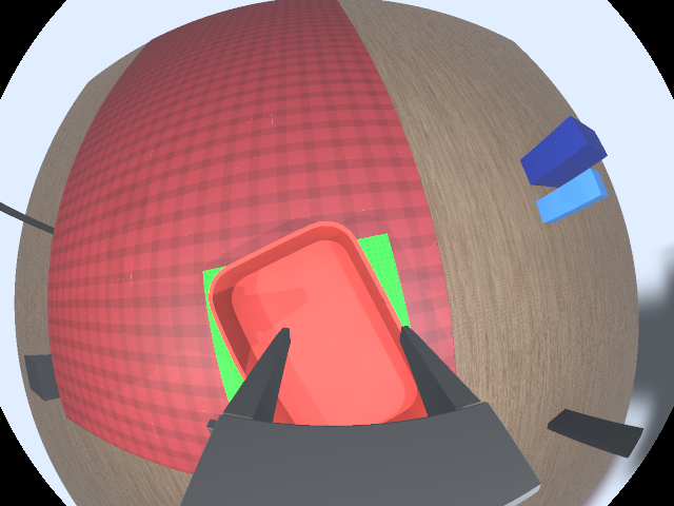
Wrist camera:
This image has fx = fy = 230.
Q: Do I correct left or right to get aligned with the bin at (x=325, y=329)?
(a) left
(b) right
A: (a)
Q: Left or right of the gripper: the spot at (x=380, y=252)?
(a) right
(b) left
A: (a)
Q: how about the spot at (x=380, y=252), up or down from the gripper axis in the gripper cam?
(a) up
(b) down
A: (a)
Q: Would you say the spot at (x=383, y=295) is less than 6.4 cm from the gripper's fingertips?
(a) No
(b) Yes
A: (a)
